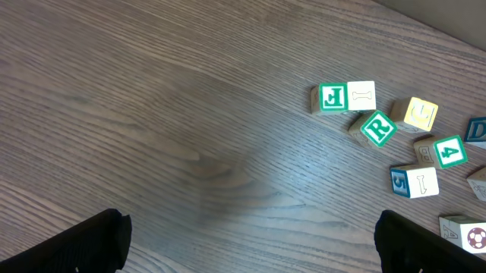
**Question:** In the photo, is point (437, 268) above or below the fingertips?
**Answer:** below

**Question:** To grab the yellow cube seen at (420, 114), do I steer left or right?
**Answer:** right

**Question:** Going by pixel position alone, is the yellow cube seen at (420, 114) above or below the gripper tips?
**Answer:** above

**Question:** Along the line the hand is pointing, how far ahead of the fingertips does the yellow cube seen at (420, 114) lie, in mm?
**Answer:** approx. 172 mm

